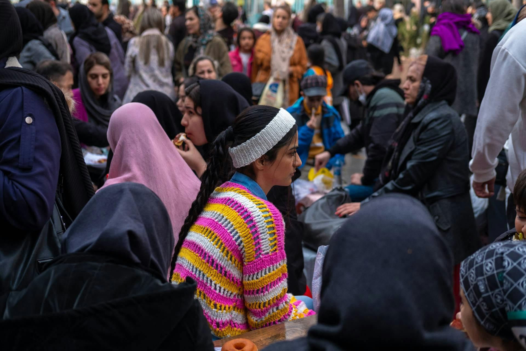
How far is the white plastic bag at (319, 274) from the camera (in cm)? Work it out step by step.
Opposite edges: (322, 245), (313, 310)
Real span ≈ 27.2 cm
Span in the image = √((322 - 313)² + (310 - 245)²) = 66 px
Focal length ≈ 520 px
Distance = focal length · real span / span in the image = 520 · 27.2 / 66 = 214.3 cm
